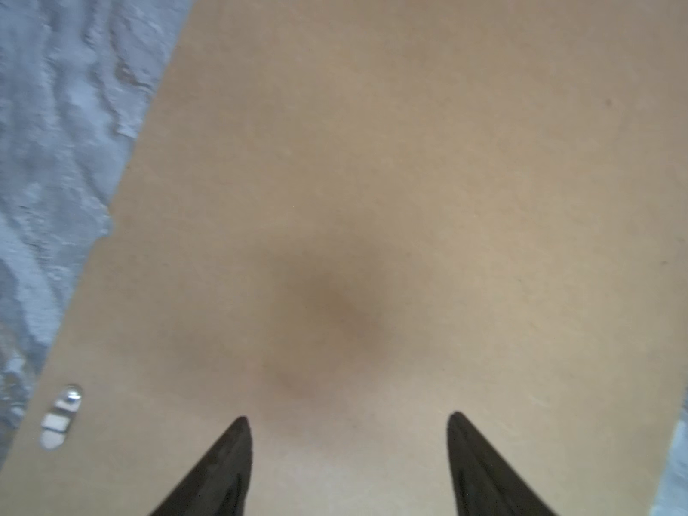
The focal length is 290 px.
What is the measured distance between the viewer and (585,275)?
15.0 centimetres

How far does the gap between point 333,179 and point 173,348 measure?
0.318ft

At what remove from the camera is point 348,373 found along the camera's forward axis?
132 mm

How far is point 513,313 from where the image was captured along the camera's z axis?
0.472 ft

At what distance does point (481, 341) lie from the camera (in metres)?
0.141

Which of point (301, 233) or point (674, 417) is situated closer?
point (301, 233)

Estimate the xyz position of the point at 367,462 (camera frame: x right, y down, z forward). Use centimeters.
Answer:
(1.1, 8.9, 13.3)

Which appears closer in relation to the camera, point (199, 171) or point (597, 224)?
point (199, 171)

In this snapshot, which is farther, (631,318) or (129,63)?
(631,318)

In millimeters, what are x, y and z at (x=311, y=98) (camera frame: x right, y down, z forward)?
(-15, -67, 132)

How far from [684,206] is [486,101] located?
13.0 centimetres

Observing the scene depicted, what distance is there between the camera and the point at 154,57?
0.124m

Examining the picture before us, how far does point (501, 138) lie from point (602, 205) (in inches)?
2.61

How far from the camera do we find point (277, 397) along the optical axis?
12.8cm

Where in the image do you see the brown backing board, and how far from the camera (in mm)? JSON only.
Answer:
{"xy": [390, 179], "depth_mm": 137}

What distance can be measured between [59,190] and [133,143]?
0.033 metres

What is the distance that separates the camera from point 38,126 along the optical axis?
0.385 feet

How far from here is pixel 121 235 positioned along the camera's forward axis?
12.1 centimetres
